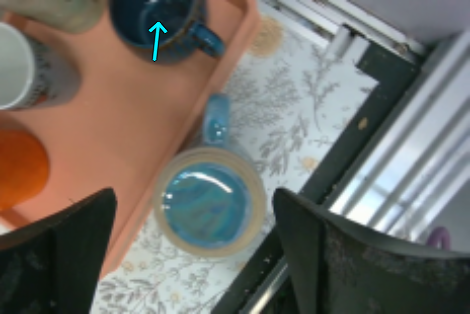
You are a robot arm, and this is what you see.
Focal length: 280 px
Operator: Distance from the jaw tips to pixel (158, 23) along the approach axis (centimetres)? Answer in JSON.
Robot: {"answer_cm": 21.0}
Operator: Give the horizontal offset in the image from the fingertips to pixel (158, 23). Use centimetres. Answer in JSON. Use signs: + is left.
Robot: {"left_cm": 3.8}
